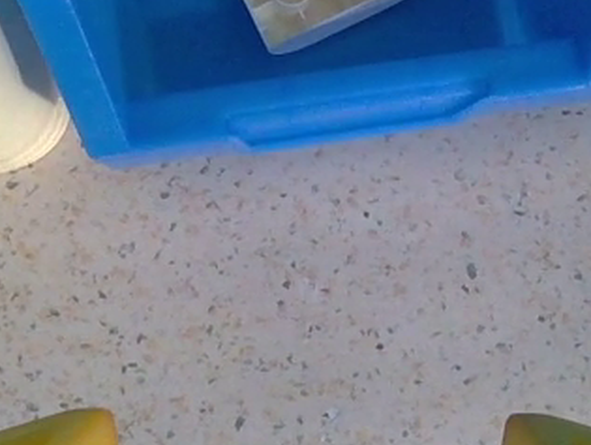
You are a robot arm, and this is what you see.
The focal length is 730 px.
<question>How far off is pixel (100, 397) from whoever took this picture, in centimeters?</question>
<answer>It's about 25.0 centimeters away.</answer>
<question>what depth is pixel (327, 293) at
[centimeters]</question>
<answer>Depth: 25.3 centimeters.</answer>
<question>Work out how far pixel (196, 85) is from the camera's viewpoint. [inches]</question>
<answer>The depth is 9.9 inches.</answer>
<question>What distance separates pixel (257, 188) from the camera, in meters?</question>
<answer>About 0.255 meters.</answer>
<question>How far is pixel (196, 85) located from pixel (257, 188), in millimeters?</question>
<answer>42 millimeters</answer>
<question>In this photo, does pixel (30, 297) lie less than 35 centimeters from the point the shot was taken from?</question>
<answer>yes</answer>
